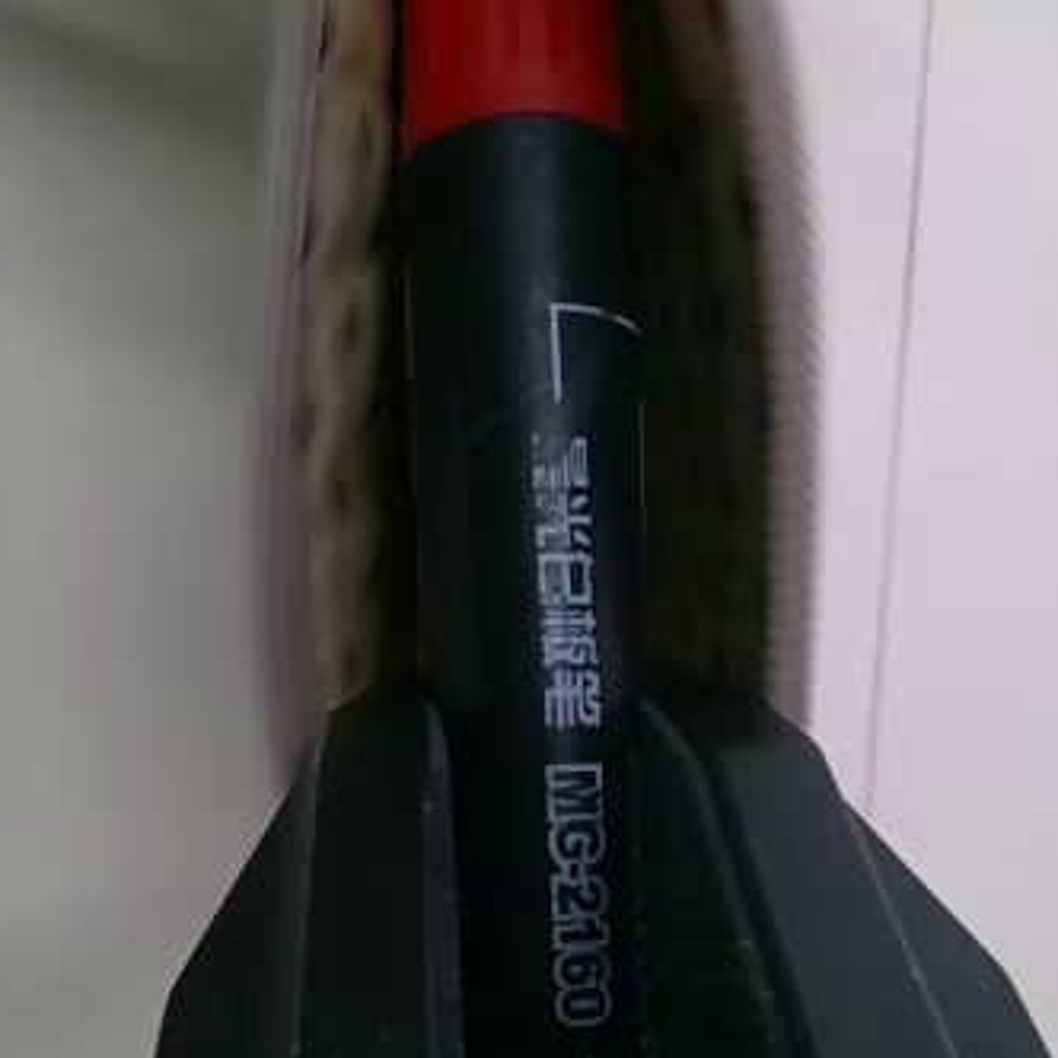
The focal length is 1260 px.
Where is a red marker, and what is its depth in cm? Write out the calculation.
Position in the image: (527, 444)
Opposite edges: (424, 638), (637, 630)
Apparent span = sqrt((637 - 424)^2 + (638 - 630)^2) = 213 px
Real span ≈ 1.5 cm
Depth = focal length * real span / apparent span = 1260 * 1.5 / 213 = 8.9 cm
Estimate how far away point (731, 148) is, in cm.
9.1
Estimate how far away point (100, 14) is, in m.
0.151
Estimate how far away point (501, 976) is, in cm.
8.6
